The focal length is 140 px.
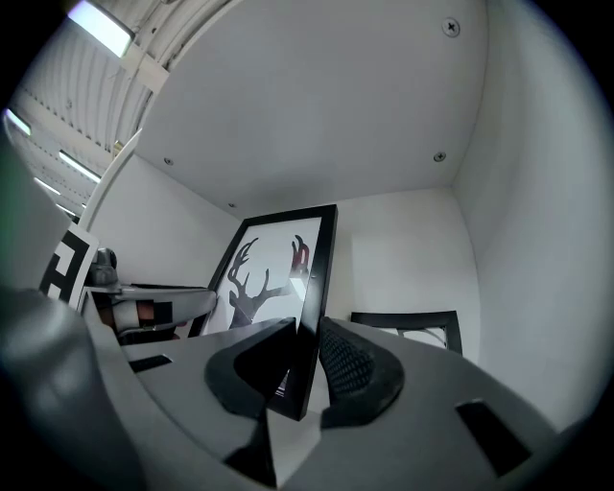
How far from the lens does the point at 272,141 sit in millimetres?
130

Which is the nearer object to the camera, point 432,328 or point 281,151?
point 432,328

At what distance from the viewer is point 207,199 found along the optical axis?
230 mm

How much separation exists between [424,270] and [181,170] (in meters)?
0.343

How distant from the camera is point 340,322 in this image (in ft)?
0.319

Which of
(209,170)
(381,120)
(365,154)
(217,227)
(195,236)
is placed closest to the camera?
(381,120)

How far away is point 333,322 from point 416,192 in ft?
0.653

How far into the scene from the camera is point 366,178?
0.169 meters

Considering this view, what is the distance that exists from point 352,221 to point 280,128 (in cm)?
14.2

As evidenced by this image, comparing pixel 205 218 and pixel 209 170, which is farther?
pixel 205 218

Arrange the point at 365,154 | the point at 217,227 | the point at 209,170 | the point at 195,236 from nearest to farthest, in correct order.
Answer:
the point at 365,154
the point at 209,170
the point at 195,236
the point at 217,227

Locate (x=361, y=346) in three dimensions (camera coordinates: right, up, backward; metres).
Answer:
(0.027, -0.051, -0.061)

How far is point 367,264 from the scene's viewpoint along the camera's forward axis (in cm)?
16.6

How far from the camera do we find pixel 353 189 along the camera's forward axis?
7.49 inches

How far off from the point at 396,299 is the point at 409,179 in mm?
149

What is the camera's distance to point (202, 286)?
8.37 inches

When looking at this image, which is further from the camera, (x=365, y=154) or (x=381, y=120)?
(x=365, y=154)

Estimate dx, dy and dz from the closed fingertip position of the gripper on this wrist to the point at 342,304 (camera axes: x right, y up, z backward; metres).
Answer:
(0.047, -0.017, -0.054)

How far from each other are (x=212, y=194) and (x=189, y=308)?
0.617 ft

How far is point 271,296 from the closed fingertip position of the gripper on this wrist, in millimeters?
41

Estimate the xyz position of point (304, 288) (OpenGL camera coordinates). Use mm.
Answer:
(-3, -40, -129)

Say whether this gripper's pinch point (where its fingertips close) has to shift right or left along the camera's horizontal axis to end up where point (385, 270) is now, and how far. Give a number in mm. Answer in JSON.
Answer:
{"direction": "right", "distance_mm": 97}

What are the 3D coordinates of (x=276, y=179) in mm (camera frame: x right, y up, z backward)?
(-42, 87, -184)

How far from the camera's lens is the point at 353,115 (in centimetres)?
9.9

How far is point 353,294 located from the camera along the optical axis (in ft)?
0.524

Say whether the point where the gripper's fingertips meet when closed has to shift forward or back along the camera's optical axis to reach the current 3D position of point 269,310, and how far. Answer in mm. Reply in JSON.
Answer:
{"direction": "forward", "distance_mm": 23}

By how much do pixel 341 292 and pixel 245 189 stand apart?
0.200m
